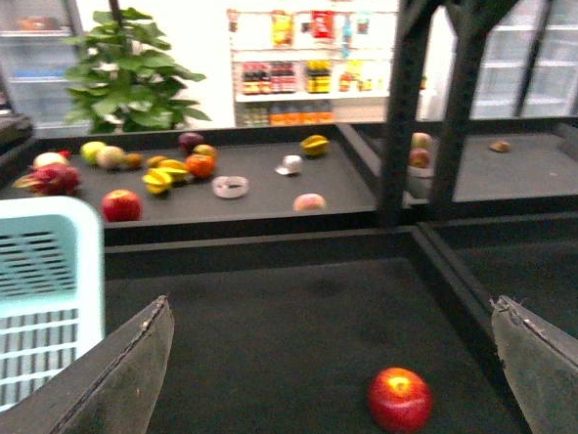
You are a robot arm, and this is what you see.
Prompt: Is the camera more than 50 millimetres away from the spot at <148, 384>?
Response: yep

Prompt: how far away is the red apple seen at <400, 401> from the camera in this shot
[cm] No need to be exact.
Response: 49

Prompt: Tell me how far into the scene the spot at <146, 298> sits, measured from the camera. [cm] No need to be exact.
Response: 74

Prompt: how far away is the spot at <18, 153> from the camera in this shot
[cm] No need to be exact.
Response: 126

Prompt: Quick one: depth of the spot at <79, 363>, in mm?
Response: 71

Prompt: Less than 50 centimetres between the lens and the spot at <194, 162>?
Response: nope

